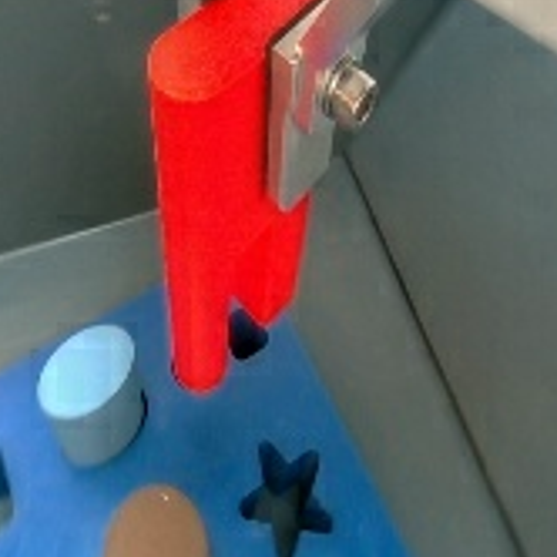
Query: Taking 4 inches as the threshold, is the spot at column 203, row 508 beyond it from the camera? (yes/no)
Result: yes
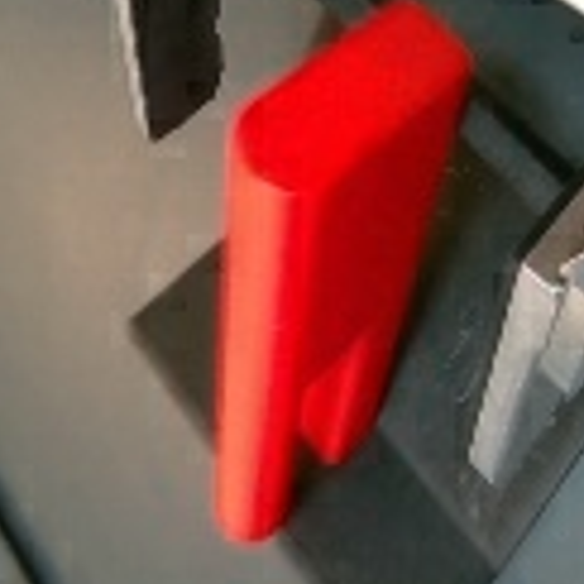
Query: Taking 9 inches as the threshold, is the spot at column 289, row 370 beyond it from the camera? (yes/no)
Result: no
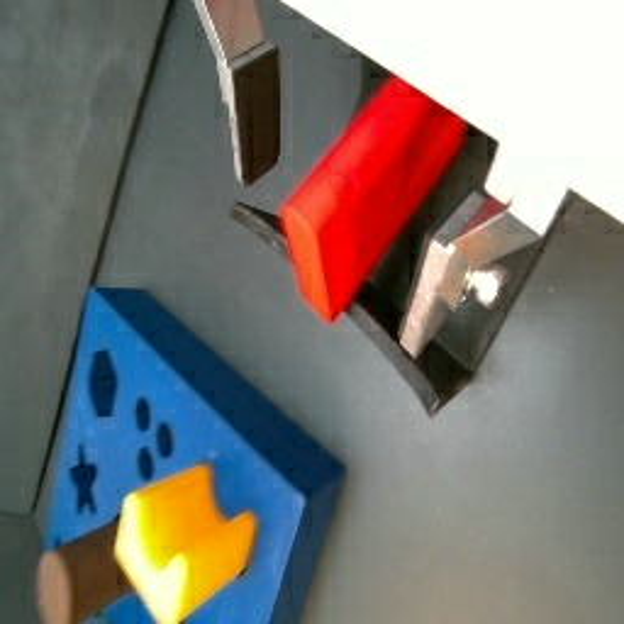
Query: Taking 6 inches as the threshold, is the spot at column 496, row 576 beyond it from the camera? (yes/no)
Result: yes
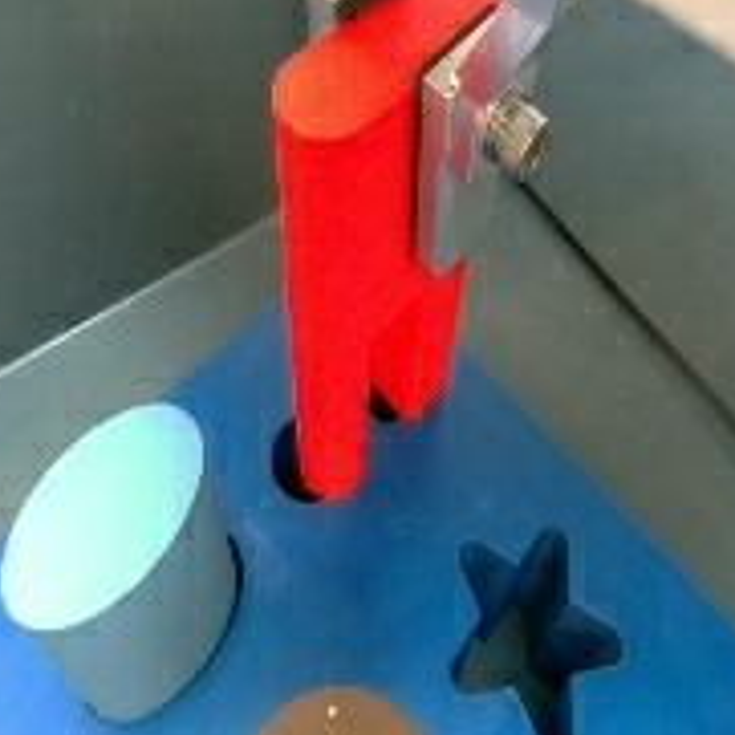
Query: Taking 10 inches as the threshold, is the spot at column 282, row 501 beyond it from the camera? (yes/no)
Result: no
